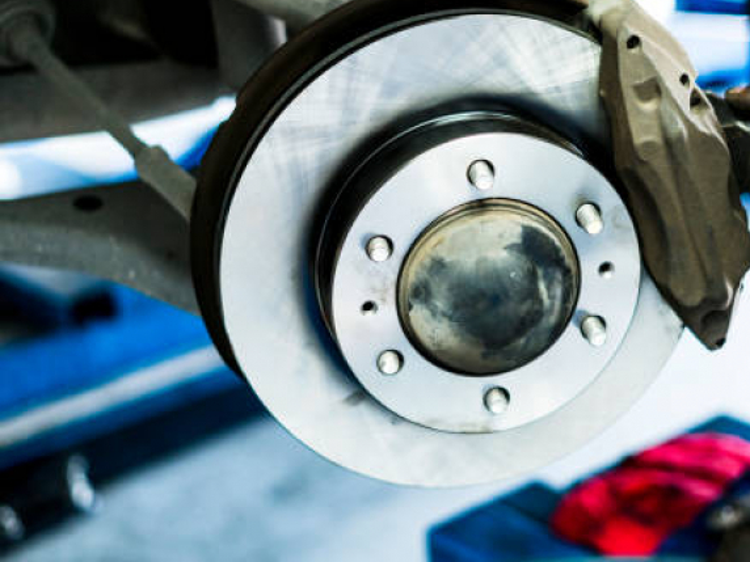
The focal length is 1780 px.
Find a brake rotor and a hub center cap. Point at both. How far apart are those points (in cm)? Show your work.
Brake rotor: pixel (432, 235), depth: about 105.8 cm
Hub center cap: pixel (488, 287), depth: about 106.7 cm
Offset in the image plane: about 4.6 cm
Depth offset = 106.7 - 105.8 = 0.9 cm
Distance = sqrt(offset in the image plane^2 + depth offset^2) = sqrt(4.6^2 + 0.9^2) = 4.7 cm
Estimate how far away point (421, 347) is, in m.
1.083
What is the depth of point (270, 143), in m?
1.065
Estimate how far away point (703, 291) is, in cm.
112.8
